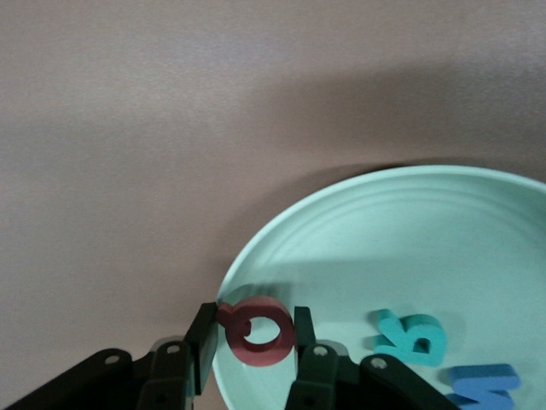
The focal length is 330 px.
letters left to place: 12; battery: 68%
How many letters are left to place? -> There are 12 letters left to place.
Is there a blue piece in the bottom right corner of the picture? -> Yes, there is a blue letter-like piece in the bottom right corner.
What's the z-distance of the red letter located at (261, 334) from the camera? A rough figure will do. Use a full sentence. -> The z-distance from the camera to the red letter located at (261, 334) is 18 centimeters.
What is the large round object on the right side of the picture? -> It is a pale green plate or shallow dish.
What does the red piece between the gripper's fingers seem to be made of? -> It seems to be made of foam or a similar soft, matte material.
